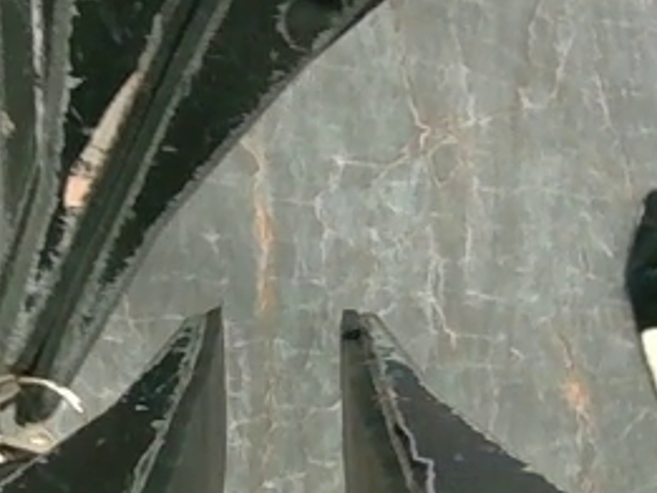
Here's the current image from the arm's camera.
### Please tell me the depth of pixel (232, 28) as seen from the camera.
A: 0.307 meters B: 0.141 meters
B

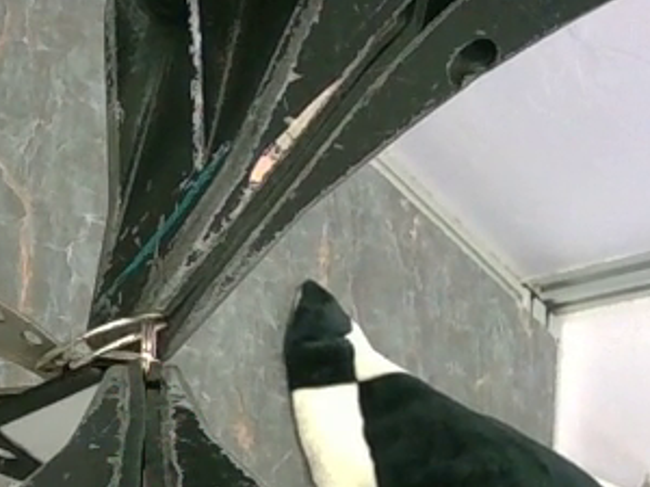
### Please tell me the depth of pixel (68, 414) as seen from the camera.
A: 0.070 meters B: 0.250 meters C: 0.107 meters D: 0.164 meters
D

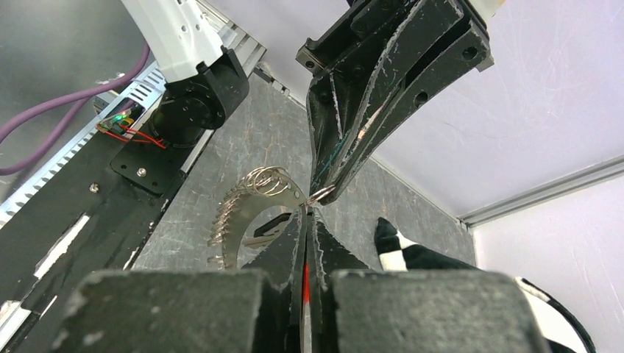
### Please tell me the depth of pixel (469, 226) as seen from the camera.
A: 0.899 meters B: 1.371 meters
A

